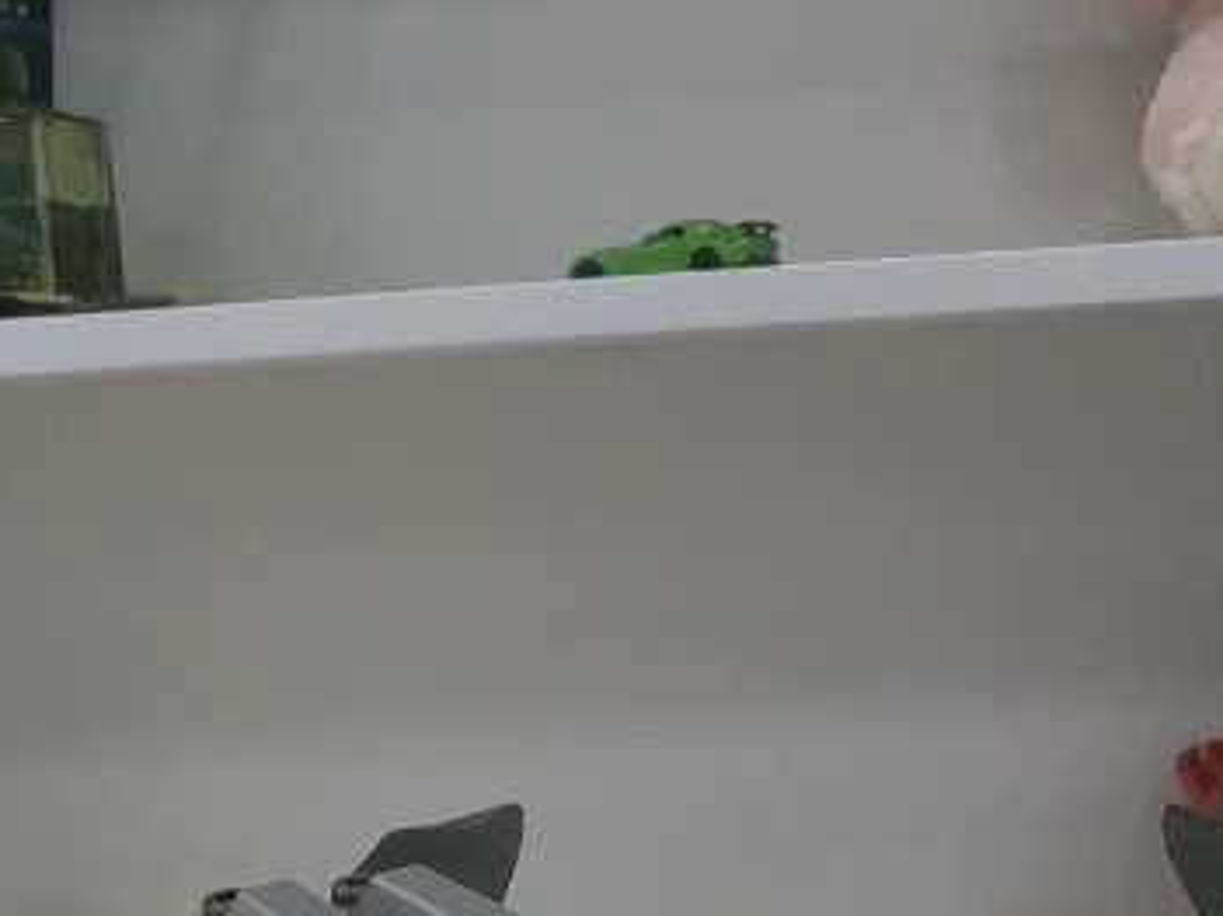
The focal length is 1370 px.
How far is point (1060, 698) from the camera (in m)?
0.682
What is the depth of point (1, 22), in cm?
62.5
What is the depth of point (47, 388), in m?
0.680
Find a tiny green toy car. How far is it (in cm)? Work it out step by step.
Position in the image: (705, 245)
Opposite edges: (585, 254), (780, 241)
Apparent span = √((780 - 585)² + (254 - 241)²) = 195 px
Real span ≈ 7.6 cm
Distance from the camera = focal length · real span / apparent span = 1370 · 7.6 / 195 = 53.4 cm
